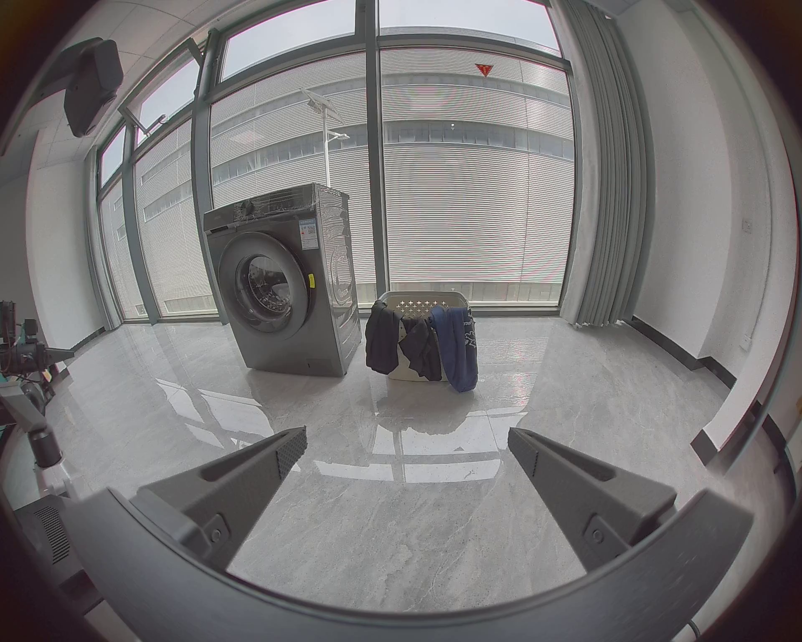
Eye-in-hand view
Question: In the real world, how wide is the blue cloth at (452, 324)? Tell me briefly.
Answer: 5.6 inches wide.

Question: how far between the blue cloth at (452, 324) and the basket at (410, 304)
Tell me briefly.
Answer: Roughly 12.9 inches in a straight line.

